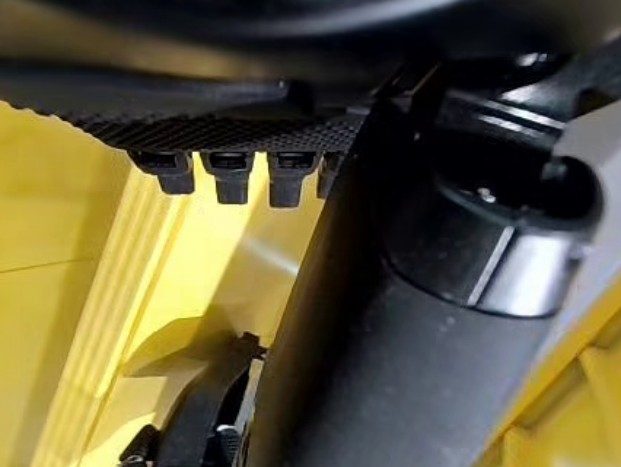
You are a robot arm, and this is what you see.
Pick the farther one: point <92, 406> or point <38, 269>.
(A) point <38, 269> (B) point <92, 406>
(A)
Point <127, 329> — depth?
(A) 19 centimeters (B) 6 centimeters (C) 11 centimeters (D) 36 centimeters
(D)
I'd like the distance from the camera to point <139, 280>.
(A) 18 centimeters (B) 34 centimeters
(B)
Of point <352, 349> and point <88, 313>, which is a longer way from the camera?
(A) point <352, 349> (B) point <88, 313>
(B)
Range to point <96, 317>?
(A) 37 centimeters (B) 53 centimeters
(A)
